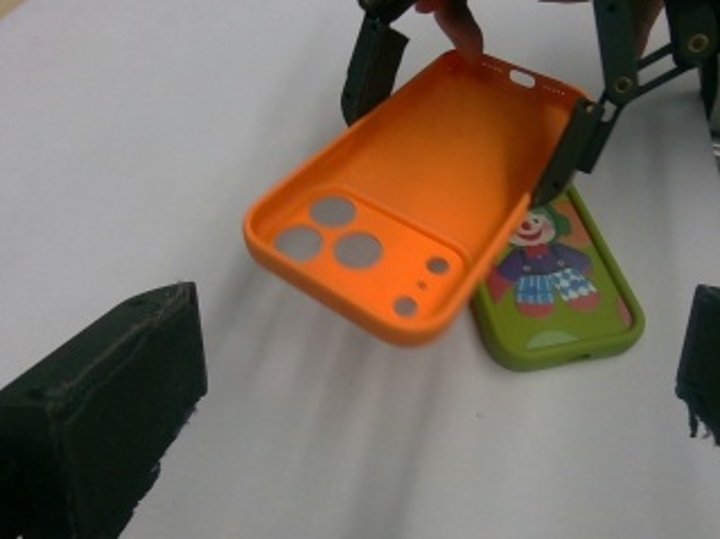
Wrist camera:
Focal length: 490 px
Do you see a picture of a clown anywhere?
Yes, there is one.
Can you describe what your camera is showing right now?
An orange phone case is being held by a dark gripper above a white surface, with a green case bearing a clown picture lying partly behind it.
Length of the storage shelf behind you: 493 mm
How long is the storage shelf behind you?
493 mm
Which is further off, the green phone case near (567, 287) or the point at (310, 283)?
green phone case near (567, 287)
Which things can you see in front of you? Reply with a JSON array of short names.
["orange phone case", "green case with a clown picture", "dark gripper holding a case", "dark gripper jaws at the image edges", "part of a hand", "white surface"]
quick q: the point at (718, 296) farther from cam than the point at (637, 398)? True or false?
false
